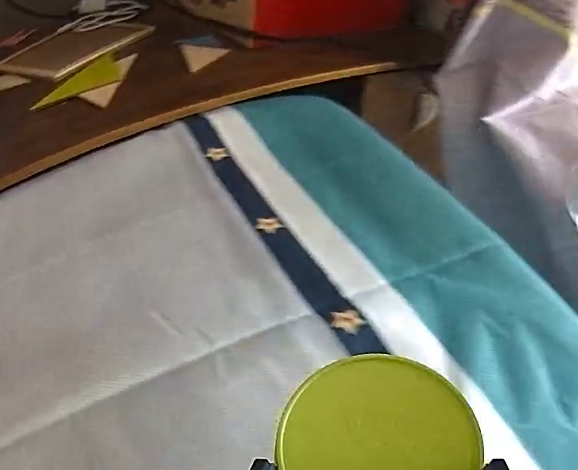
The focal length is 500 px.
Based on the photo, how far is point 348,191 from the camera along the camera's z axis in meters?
0.340

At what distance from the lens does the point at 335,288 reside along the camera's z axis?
0.273 metres

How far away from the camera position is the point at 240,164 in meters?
0.363

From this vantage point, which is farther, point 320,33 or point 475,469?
point 320,33

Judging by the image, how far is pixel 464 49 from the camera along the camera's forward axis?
439 millimetres

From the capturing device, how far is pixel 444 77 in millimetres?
473

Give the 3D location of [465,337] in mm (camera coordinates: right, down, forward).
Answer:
(94, 53, 249)

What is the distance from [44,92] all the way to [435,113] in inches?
15.41

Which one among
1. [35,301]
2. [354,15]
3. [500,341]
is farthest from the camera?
[354,15]

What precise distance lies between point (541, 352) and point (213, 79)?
344 millimetres

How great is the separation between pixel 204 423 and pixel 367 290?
115 millimetres

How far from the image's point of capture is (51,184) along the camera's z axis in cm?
34.8

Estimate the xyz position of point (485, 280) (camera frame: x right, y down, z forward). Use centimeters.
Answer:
(11.7, 2.5, 28.0)

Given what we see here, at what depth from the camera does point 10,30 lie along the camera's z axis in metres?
0.577

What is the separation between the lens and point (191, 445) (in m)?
0.206

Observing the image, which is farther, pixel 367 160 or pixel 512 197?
pixel 512 197

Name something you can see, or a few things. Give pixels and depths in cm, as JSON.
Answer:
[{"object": "round lime-green lid", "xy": [380, 454], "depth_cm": 11.1}, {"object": "striped cloth", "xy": [67, 351], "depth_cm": 24.3}]

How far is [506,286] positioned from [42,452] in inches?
10.70
